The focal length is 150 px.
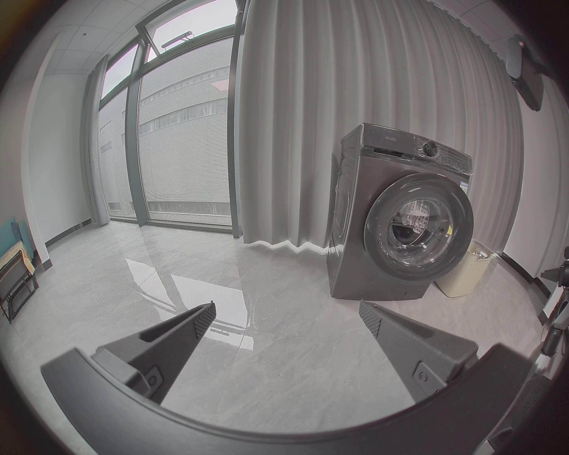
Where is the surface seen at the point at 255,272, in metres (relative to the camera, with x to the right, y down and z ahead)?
(-0.183, 0.300, 0.975)

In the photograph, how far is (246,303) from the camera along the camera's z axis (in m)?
0.740

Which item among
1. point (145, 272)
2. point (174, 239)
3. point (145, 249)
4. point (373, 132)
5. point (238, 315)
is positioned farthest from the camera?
point (174, 239)

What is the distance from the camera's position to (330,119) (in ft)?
2.762

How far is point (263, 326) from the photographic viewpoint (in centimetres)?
61.9

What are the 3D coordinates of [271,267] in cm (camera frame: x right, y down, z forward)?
(-8.4, 27.7, 103.2)

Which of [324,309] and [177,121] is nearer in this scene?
[324,309]

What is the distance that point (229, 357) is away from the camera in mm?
467

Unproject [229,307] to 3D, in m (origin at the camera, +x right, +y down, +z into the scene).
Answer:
(-0.275, 0.412, 0.701)

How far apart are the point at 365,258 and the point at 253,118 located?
1.098 m

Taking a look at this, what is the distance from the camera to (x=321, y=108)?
84.4 cm

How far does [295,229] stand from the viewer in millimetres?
1206

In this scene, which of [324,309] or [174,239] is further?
[174,239]

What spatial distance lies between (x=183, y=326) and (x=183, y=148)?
5.736 feet

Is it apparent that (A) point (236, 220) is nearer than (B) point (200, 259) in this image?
No

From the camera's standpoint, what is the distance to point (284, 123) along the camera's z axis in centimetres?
92.1

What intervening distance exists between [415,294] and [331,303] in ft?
1.680

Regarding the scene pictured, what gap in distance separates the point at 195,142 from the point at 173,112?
470 millimetres

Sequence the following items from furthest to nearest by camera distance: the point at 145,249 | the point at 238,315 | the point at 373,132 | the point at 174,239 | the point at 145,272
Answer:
the point at 174,239 > the point at 145,249 > the point at 145,272 > the point at 238,315 > the point at 373,132

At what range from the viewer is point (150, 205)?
5.284 ft

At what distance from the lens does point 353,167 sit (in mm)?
561

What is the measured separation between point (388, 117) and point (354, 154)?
0.648m

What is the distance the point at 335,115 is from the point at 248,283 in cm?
117.7
